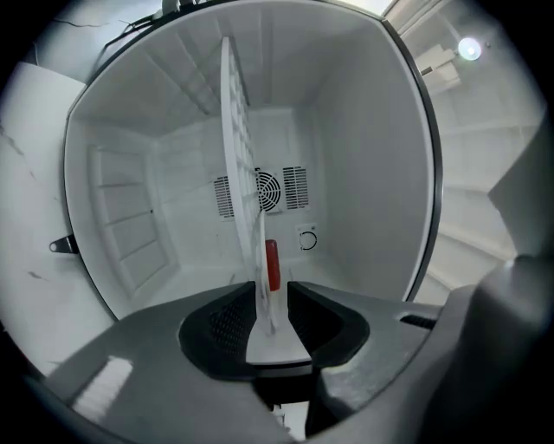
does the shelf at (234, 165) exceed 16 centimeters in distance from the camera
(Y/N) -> N
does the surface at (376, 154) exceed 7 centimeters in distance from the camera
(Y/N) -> Y
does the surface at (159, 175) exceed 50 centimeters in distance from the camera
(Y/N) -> N
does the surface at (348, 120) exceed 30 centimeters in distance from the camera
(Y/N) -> N
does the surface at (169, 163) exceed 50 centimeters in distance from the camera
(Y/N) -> N
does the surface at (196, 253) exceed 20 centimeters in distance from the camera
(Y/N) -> Y
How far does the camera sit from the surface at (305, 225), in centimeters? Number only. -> 28.0
